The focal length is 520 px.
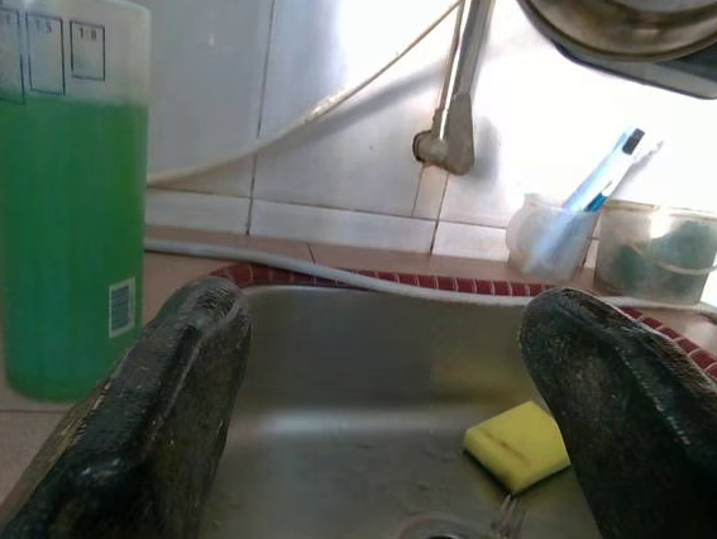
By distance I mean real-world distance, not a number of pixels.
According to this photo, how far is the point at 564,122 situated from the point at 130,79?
444 mm

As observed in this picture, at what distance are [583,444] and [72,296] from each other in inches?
7.91

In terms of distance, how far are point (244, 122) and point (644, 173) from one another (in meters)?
0.43

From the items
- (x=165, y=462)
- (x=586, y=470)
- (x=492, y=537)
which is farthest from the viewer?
(x=492, y=537)

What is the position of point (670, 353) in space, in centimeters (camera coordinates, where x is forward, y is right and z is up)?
(7.1, 4.3, -1.2)

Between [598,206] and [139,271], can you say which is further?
[598,206]

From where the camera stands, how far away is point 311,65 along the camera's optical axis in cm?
43.8

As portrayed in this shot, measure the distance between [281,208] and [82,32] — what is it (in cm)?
30.5

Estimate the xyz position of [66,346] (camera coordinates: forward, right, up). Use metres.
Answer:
(0.216, -0.125, -0.033)

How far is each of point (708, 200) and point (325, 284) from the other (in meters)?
0.41

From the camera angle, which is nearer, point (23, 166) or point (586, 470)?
point (586, 470)

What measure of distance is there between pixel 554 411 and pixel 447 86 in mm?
401

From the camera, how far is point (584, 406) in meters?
0.08

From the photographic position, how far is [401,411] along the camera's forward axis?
495 mm

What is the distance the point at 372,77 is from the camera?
41.4 centimetres

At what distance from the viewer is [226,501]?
1.236 ft

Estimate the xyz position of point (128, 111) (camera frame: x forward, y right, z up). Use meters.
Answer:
(0.199, -0.091, 0.062)

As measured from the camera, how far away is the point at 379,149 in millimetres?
482

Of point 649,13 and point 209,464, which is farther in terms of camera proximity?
point 649,13

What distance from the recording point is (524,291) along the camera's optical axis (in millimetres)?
490

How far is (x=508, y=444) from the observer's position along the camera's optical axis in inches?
18.75

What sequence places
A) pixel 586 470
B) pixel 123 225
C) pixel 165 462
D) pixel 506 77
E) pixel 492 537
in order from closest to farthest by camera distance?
pixel 165 462
pixel 586 470
pixel 123 225
pixel 492 537
pixel 506 77

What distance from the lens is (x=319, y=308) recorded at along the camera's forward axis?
1.416 feet
